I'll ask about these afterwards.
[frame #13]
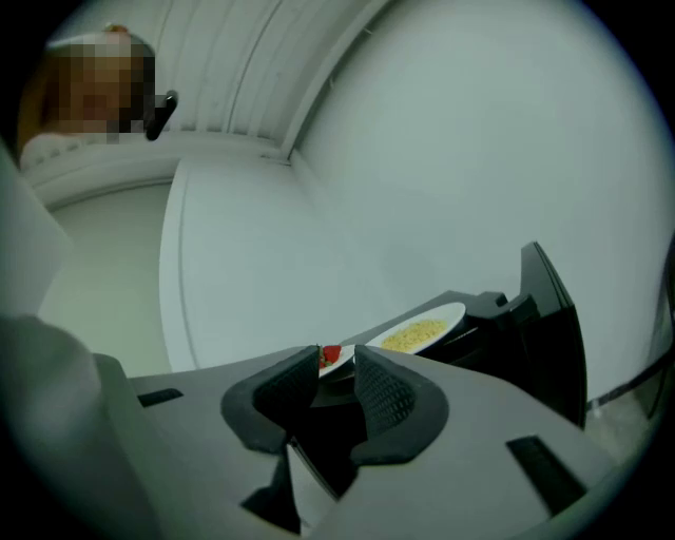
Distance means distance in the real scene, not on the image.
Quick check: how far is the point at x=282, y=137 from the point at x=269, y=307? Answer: about 1708 millimetres
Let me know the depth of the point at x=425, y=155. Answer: about 641 millimetres
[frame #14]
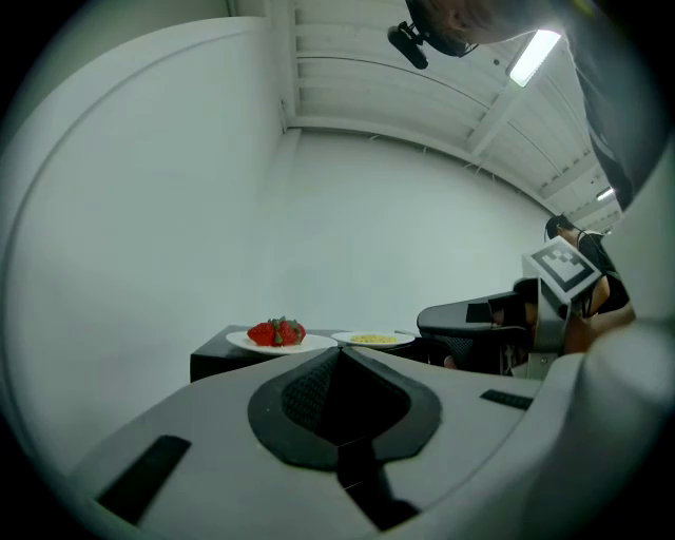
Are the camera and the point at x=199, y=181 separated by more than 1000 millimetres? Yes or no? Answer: no
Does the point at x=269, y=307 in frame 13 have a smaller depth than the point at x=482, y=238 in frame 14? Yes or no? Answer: yes
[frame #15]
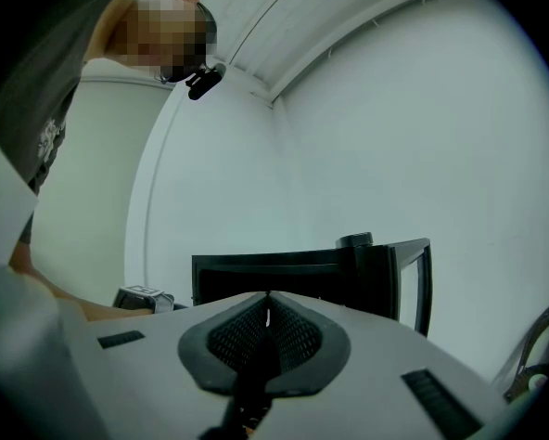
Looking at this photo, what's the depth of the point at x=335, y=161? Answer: about 895 millimetres
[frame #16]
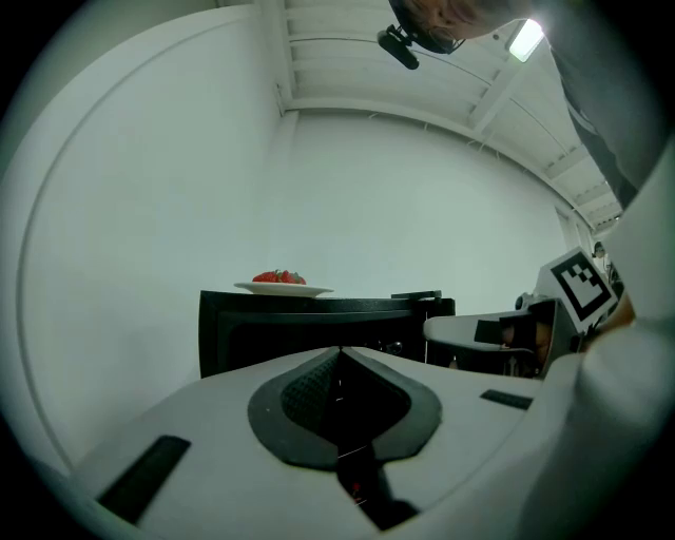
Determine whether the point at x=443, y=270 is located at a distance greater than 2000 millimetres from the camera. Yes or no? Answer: no
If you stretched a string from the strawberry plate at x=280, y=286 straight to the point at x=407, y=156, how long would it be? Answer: about 1563 millimetres
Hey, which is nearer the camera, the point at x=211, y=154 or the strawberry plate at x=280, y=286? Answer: the strawberry plate at x=280, y=286
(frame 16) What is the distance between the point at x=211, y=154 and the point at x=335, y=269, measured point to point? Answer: about 880 millimetres
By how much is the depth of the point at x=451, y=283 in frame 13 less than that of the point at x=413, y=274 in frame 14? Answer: 365 millimetres
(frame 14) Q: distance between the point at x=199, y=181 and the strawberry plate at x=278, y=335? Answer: about 704 millimetres
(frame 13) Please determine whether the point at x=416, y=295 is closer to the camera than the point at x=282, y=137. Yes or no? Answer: yes
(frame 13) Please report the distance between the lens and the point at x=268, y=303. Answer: about 728 millimetres
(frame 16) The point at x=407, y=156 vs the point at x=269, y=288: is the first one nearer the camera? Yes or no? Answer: no
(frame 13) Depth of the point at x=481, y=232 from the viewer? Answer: about 542 millimetres
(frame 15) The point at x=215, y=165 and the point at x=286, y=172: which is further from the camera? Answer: the point at x=286, y=172
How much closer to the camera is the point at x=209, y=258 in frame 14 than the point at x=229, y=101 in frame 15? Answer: 504 millimetres
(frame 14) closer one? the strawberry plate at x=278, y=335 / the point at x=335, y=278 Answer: the strawberry plate at x=278, y=335
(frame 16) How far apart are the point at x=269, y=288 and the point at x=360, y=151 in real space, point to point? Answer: about 1414 millimetres
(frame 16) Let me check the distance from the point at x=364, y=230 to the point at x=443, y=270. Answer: about 640 millimetres
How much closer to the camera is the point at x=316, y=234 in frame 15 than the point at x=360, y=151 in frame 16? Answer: 184 millimetres
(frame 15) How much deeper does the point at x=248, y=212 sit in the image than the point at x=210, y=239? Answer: about 190 millimetres
